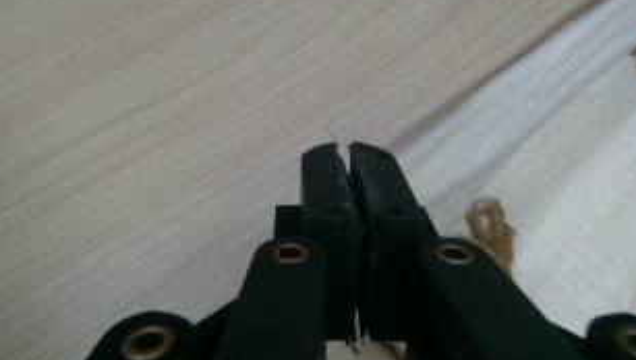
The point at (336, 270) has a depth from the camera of 0.080m.
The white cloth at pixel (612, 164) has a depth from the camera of 0.192m.
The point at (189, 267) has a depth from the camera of 0.172m.
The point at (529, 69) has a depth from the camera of 0.219m.
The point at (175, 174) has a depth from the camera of 0.192m.
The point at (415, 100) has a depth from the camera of 0.210m.
